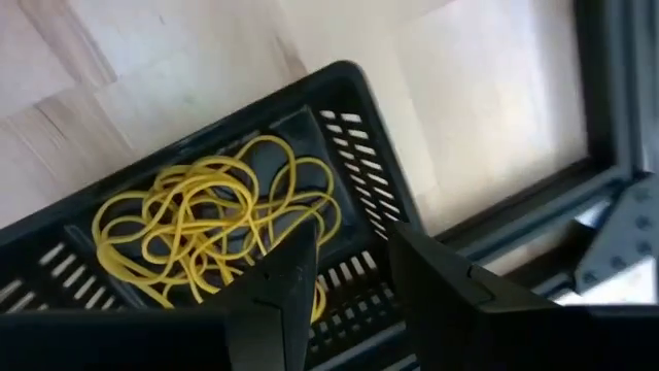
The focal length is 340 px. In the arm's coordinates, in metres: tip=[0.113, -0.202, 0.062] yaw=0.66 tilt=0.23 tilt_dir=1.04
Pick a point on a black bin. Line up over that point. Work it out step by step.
Black bin: pixel (319, 112)
Going straight down, the gripper lands at: (319, 183)
Error right in the picture ≈ 0.000 m
Error up in the picture ≈ 0.037 m
Picture right, in the arm's axes = (cos(yaw), sin(yaw)) = (cos(0.66), sin(0.66)) = (0.790, 0.613)
Picture up, in the arm's axes = (-sin(yaw), cos(yaw)) = (-0.613, 0.790)
Move = error right × picture right + error up × picture up = 0.000 × (0.790, 0.613) + 0.037 × (-0.613, 0.790) = (-0.023, 0.029) m
New position = tip + move = (0.113, -0.202) + (-0.023, 0.029) = (0.090, -0.173) m
Distance to move = √((-0.023)² + 0.029²) = 0.037 m
Already lined up (within 0.02 m)? 0.037 ≥ 0.02, so no
